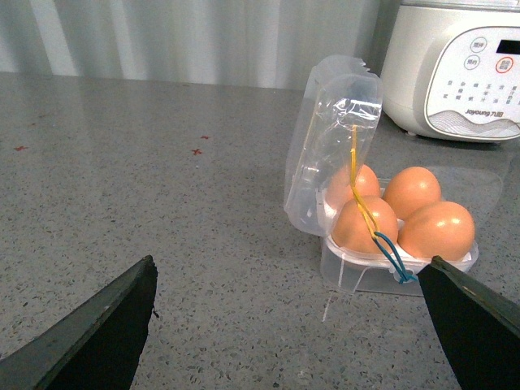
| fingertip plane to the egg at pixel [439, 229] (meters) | 0.087 |
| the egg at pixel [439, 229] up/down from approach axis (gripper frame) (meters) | down by 0.047 |
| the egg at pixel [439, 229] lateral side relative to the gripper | right |
